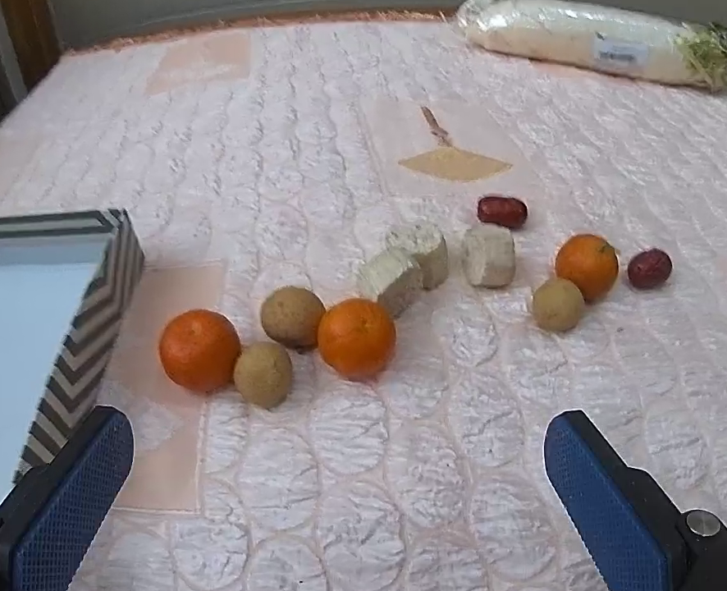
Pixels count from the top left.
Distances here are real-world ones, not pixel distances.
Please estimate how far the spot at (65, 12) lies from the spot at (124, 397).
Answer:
29.0 inches.
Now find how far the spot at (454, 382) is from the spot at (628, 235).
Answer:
6.2 inches.
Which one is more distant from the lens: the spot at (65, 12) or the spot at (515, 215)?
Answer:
The spot at (65, 12).
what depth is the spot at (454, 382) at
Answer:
8.3 inches.
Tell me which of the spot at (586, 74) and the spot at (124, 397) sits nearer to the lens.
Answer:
The spot at (124, 397).
